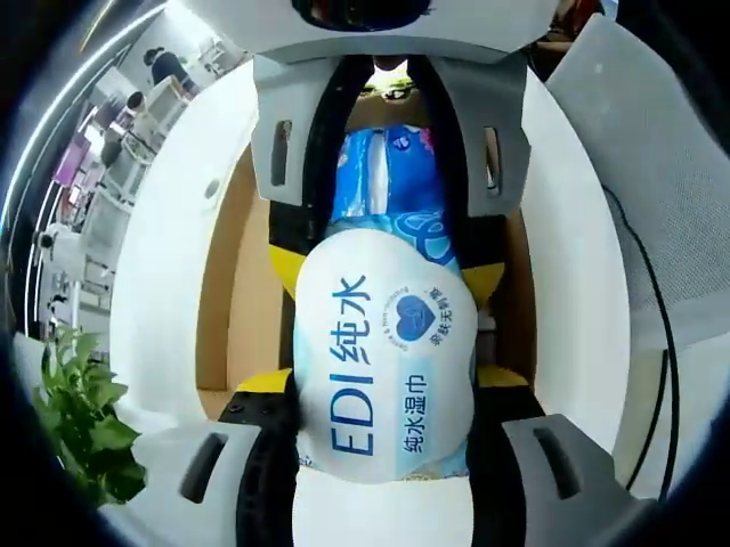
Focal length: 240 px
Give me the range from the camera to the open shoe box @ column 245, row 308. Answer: 24.1 centimeters
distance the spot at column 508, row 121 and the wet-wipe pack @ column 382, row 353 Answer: 9.2 centimeters
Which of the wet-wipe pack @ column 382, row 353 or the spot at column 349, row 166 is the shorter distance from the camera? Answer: The wet-wipe pack @ column 382, row 353
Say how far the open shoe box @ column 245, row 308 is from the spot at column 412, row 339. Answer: 22.6 centimeters
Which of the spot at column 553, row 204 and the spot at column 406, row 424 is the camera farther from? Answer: The spot at column 553, row 204
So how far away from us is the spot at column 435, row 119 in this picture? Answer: 7.5 centimeters
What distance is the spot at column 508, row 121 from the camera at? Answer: 6.1 centimeters
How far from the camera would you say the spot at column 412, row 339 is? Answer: 8.3 centimeters
